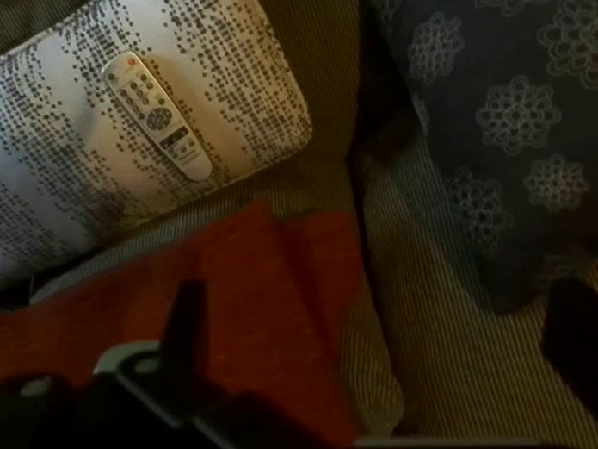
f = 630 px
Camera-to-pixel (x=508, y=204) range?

approximately 63.1 centimeters

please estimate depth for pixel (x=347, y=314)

approximately 65.3 centimeters

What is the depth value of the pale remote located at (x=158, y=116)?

approximately 69.9 centimeters

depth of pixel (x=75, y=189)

approximately 74.7 centimeters

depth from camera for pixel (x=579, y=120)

approximately 60.4 centimeters

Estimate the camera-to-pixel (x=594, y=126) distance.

approximately 60.0 centimeters

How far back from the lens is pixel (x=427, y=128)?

approximately 70.8 centimeters

